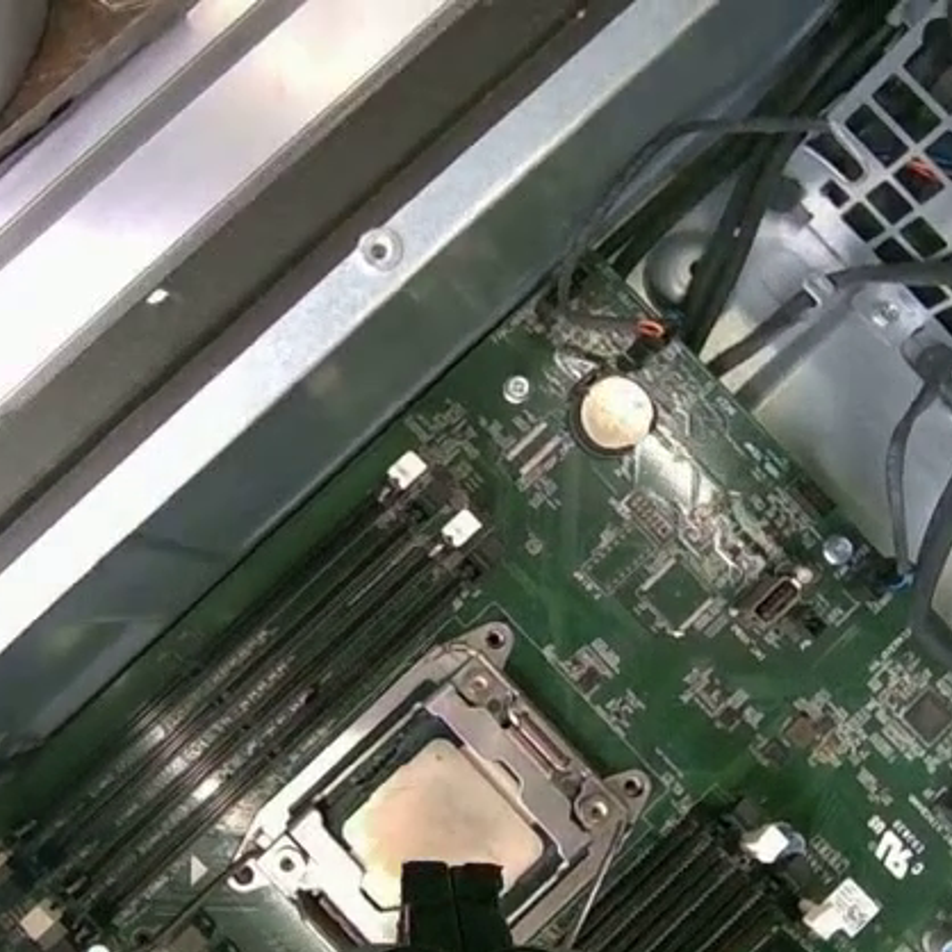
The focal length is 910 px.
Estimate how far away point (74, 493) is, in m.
0.101
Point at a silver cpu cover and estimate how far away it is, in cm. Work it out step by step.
Position in the image: (449, 773)
Edge pixels: (347, 729), (536, 930)
Apparent span = √((536 − 347)² + (930 − 729)²) = 276 px
Real span ≈ 7.4 cm
Depth = focal length × real span ÷ apparent span = 910 × 7.4 ÷ 276 = 24.4 cm
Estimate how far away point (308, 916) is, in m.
0.239
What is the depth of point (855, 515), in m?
0.266
